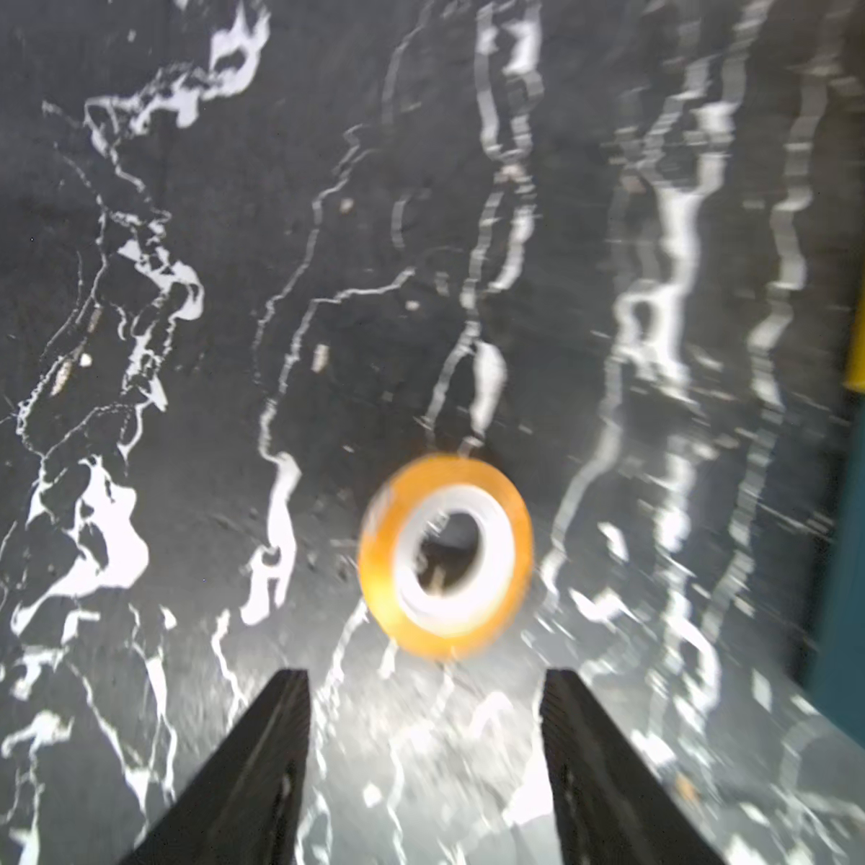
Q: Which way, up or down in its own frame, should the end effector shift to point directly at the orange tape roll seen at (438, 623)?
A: down
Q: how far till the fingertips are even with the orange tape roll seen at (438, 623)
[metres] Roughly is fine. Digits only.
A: 0.05
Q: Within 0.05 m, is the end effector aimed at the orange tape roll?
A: yep
